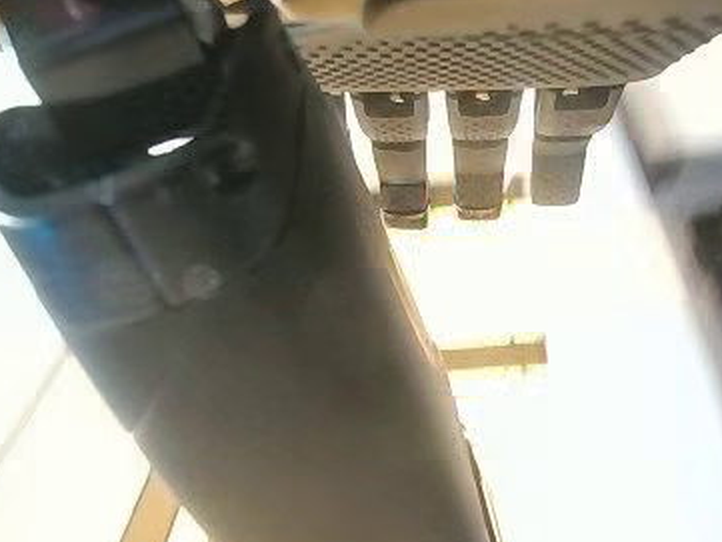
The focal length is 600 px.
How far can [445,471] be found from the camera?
0.08 m

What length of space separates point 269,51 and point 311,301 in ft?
0.08

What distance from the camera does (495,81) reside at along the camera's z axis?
0.09 meters

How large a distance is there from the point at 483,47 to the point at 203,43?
0.04 metres

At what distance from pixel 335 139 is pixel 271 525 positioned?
0.169 feet

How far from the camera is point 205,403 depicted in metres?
0.07

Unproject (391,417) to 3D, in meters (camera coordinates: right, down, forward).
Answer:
(0.004, 0.018, 0.074)

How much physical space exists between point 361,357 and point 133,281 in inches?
0.98

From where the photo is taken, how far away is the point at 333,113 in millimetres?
66

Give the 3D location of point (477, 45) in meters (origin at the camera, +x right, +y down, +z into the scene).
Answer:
(0.014, -0.027, 0.074)

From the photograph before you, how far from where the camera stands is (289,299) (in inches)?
2.48

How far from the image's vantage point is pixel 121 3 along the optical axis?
0.05 m

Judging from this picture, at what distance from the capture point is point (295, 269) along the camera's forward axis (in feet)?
0.20

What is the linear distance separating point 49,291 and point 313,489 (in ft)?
0.13

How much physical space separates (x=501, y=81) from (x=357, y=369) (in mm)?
49

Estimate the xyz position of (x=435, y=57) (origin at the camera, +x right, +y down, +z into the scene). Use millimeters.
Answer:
(10, -28, 81)

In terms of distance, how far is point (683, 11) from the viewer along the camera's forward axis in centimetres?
6.0

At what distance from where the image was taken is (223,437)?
0.07 metres
